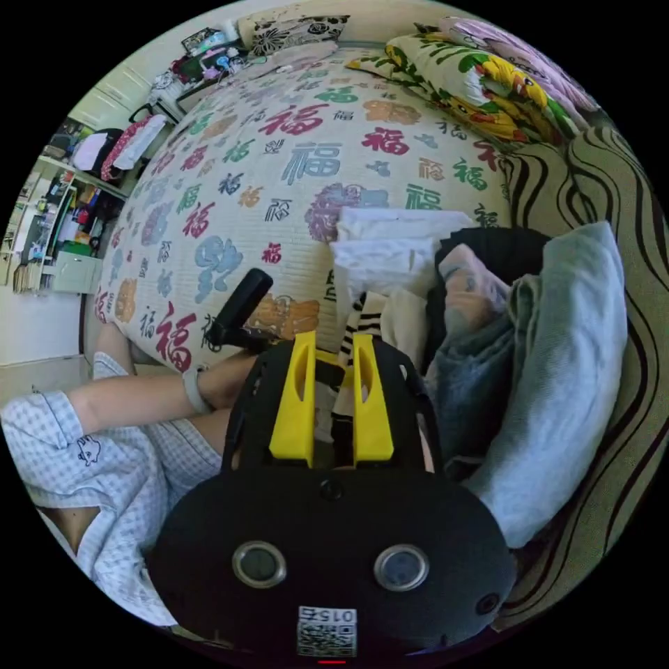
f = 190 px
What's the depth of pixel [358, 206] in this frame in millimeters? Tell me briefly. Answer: About 349 mm from the camera.
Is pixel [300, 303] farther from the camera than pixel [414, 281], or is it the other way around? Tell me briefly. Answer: Pixel [300, 303] is the more distant one.
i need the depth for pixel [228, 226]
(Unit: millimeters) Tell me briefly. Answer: It's about 377 mm away.
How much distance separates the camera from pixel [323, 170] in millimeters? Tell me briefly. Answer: Somewhere near 352 mm.
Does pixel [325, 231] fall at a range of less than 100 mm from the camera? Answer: no
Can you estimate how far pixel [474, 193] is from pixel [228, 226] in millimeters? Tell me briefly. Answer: Approximately 599 mm.
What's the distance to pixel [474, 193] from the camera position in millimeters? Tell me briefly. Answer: Its depth is about 323 mm.
